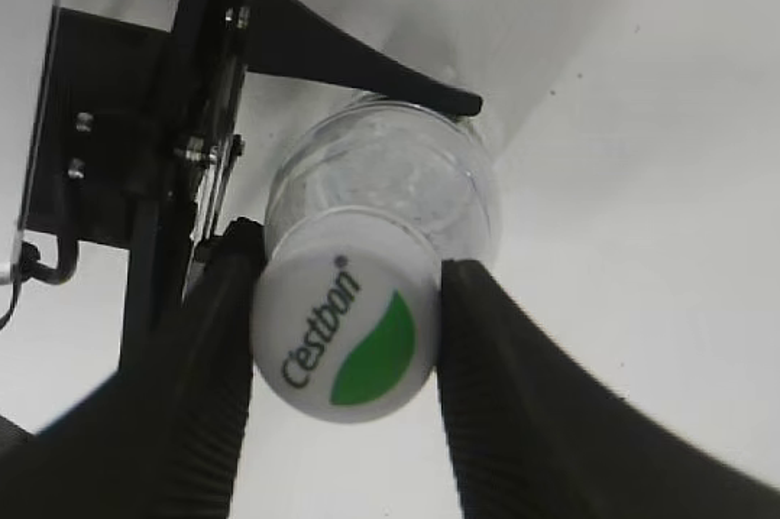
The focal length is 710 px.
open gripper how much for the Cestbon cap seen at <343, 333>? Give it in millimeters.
29

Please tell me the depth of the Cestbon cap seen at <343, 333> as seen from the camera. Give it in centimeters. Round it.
11

